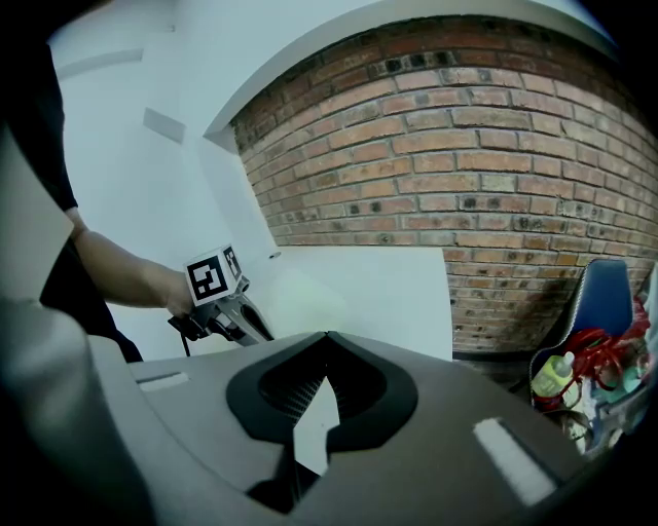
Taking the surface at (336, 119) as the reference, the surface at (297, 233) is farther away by 35 cm.
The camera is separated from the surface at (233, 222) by 66 cm.
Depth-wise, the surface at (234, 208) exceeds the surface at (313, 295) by 22 cm.
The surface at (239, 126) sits 52 cm from the camera.
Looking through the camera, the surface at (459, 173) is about 31 cm away.
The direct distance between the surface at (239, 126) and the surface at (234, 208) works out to 39 cm.
